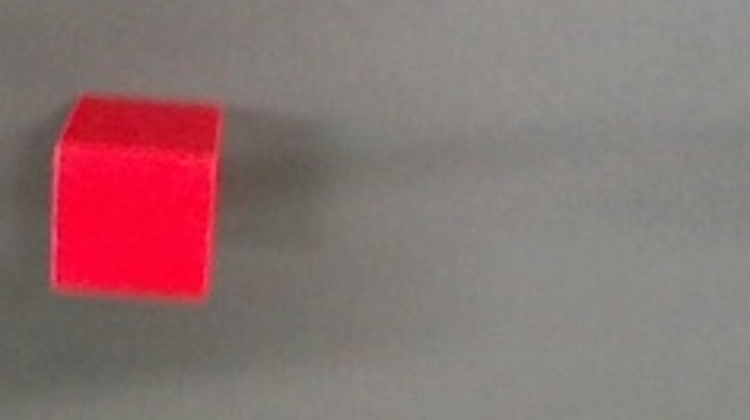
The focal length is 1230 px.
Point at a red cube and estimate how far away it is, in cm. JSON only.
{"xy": [138, 160], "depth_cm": 26.4}
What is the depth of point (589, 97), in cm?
29.6
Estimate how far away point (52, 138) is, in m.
0.30
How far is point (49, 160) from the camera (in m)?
0.31
